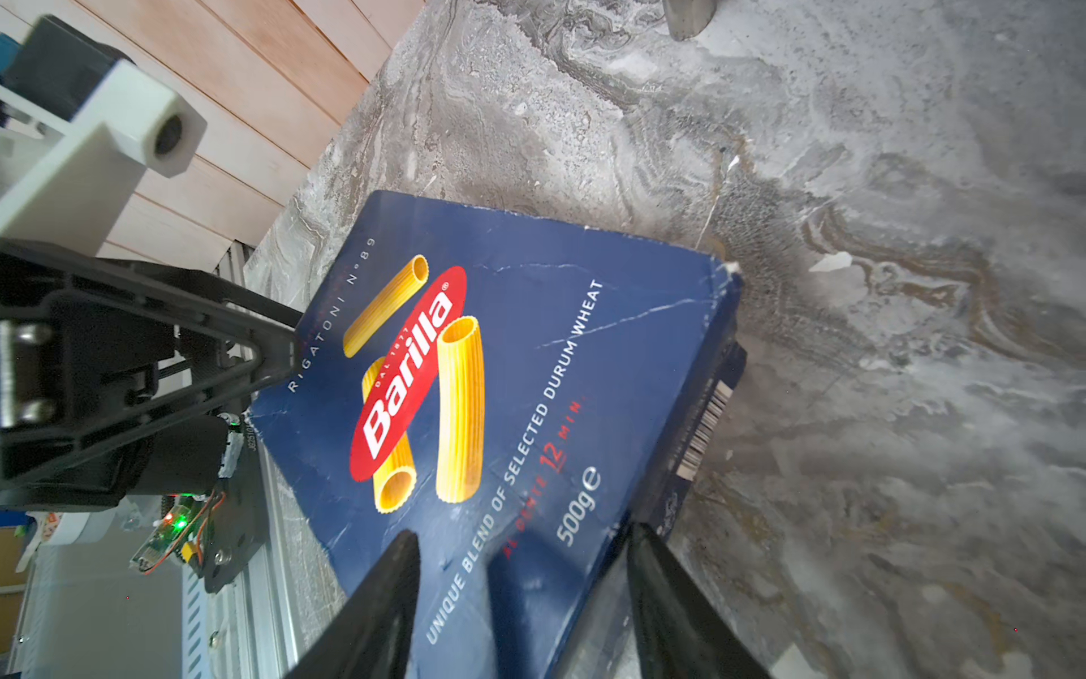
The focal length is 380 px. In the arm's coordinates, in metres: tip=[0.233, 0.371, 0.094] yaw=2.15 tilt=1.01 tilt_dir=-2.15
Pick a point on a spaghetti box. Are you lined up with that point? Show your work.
Spaghetti box: at (495, 413)
Going straight down, the gripper lands at: (526, 547)
Gap right in the picture ≈ -0.011 m
Gap up in the picture ≈ 0.035 m
Picture right, in the arm's axes = (cos(yaw), sin(yaw)) = (cos(2.15), sin(2.15)) = (-0.547, 0.837)
Picture up, in the arm's axes = (-sin(yaw), cos(yaw)) = (-0.837, -0.547)
Move = gap right × picture right + gap up × picture up = -0.011 × (-0.547, 0.837) + 0.035 × (-0.837, -0.547) = (-0.023, -0.028) m
Goal = tip + move = (0.233, 0.371) + (-0.023, -0.028) = (0.210, 0.343) m
Length of the move = √((-0.023)² + (-0.028)²) = 0.036 m
Lined up (within 0.02 m)? 0.036 ≥ 0.02, so no
